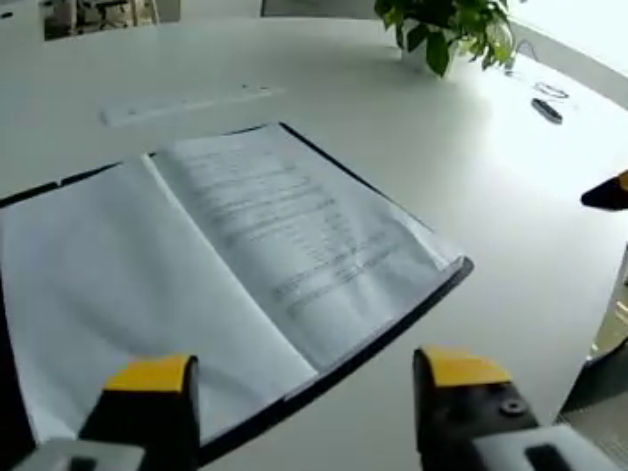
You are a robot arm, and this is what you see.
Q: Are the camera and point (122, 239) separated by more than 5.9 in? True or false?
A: True.
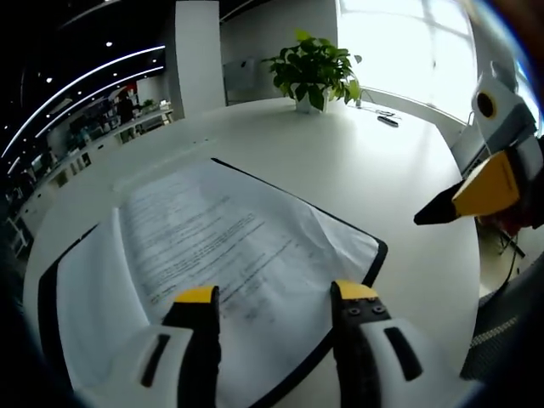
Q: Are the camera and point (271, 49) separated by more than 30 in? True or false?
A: True.
